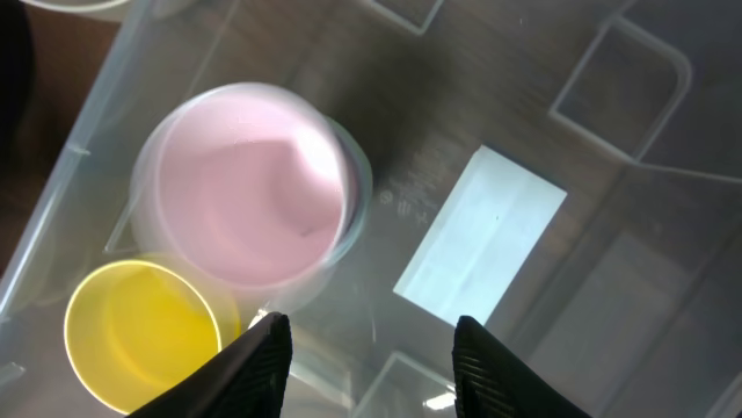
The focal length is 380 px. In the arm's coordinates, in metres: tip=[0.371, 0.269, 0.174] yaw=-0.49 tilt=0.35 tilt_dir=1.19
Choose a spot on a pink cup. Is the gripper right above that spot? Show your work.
Pink cup: at (240, 175)
Spot straight below the gripper: (378, 236)
Offset right in the picture ≈ -0.057 m
Offset up in the picture ≈ 0.042 m
Picture right, in the arm's axes = (cos(yaw), sin(yaw)) = (cos(-0.49), sin(-0.49)) = (0.882, -0.471)
Picture up, in the arm's axes = (-sin(yaw), cos(yaw)) = (0.471, 0.882)
Move = offset right × picture right + offset up × picture up = -0.057 × (0.882, -0.471) + 0.042 × (0.471, 0.882) = (-0.030, 0.064) m
Target = tip + move = (0.371, 0.269) + (-0.030, 0.064) = (0.341, 0.333) m
Length of the move = √((-0.030)² + 0.064²) = 0.071 m
Lined up (within 0.02 m)? 0.071 ≥ 0.02, so no
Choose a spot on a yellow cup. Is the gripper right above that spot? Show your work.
Yellow cup: at (147, 326)
Spot straight below the gripper: (378, 236)
Offset right in the picture ≈ -0.133 m
Offset up in the picture ≈ -0.045 m
Picture right, in the arm's axes = (cos(yaw), sin(yaw)) = (cos(-0.49), sin(-0.49)) = (0.882, -0.471)
Picture up, in the arm's axes = (-sin(yaw), cos(yaw)) = (0.471, 0.882)
Move = offset right × picture right + offset up × picture up = -0.133 × (0.882, -0.471) + (-0.045) × (0.471, 0.882) = (-0.139, 0.023) m
Target = tip + move = (0.371, 0.269) + (-0.139, 0.023) = (0.232, 0.292) m
Length of the move = √((-0.139)² + 0.023²) = 0.141 m
Lined up (within 0.02 m)? 0.141 ≥ 0.02, so no
